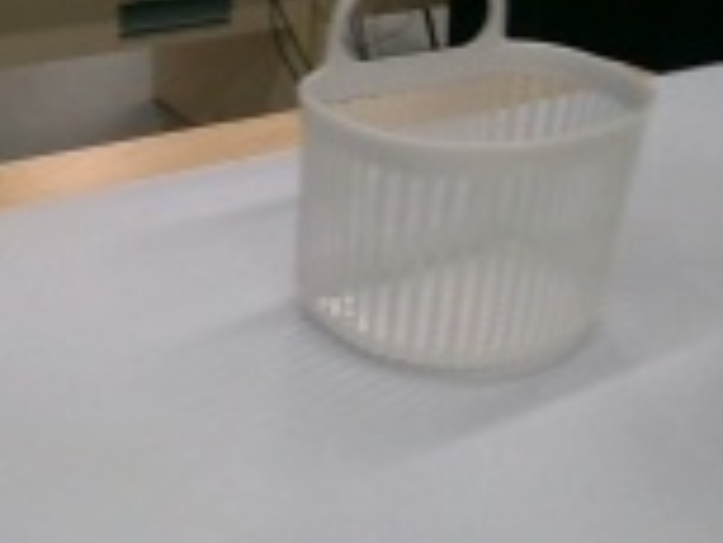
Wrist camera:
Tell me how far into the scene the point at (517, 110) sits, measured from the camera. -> 451 mm from the camera.
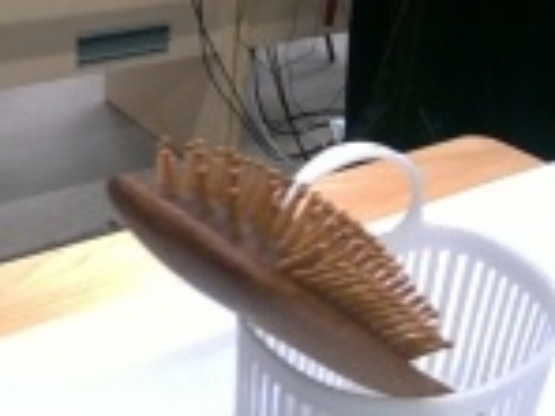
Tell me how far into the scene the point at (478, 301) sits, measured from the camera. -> 394 mm from the camera.
